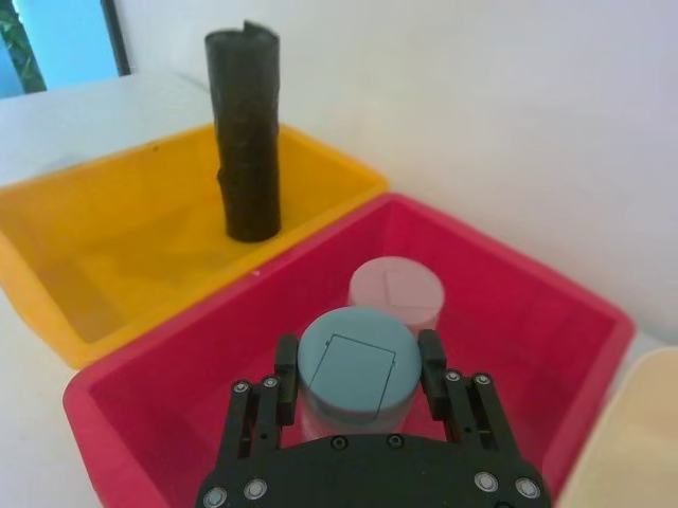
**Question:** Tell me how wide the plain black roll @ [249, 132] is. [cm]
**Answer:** Around 4.4 centimeters

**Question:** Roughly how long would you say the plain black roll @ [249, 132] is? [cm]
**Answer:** Around 16.2 centimeters

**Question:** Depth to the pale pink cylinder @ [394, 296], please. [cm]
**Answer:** Around 21.5 centimeters

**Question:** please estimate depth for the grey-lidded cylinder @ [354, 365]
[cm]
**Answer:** Around 15.6 centimeters

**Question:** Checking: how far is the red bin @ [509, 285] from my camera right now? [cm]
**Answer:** Around 27.1 centimeters

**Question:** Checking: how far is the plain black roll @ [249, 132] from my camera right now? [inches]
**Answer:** Around 11.5 inches

